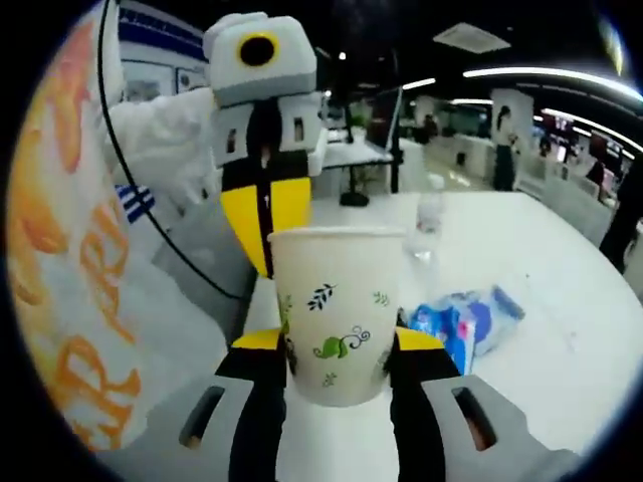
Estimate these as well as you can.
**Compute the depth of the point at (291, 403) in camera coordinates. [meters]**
Approx. 0.203 meters.

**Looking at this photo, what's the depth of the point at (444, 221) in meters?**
Approx. 0.568 meters.

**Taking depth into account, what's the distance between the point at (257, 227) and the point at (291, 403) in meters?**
Approx. 0.239 meters.

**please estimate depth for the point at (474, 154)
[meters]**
Approx. 3.325 meters.

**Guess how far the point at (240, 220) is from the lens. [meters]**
Approx. 0.104 meters.

